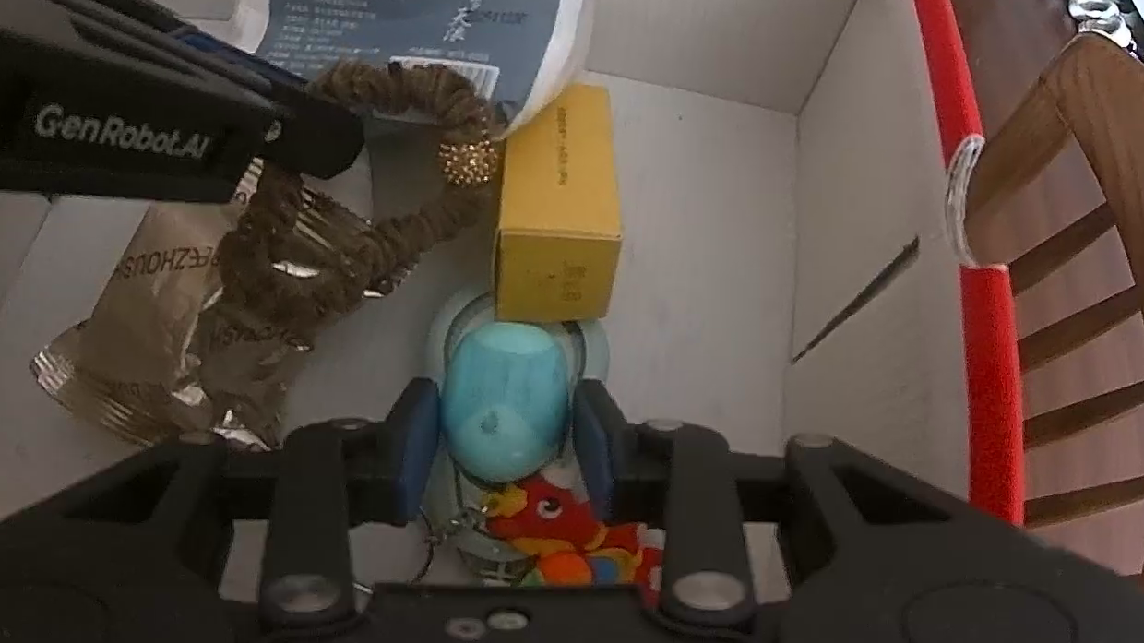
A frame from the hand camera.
**Would the centre of the photo get closer to the cardboard box at [778, 56] if the cardboard box at [778, 56] were nudged slightly rightward?**
No

**Hooking the cardboard box at [778, 56] and towing it rightward across the picture would take it which way, away from the centre or toward the centre?**
Away from the centre

